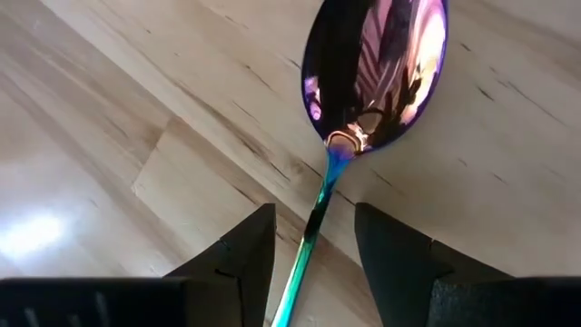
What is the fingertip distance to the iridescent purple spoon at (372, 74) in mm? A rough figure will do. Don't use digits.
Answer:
Fifty-four millimetres.
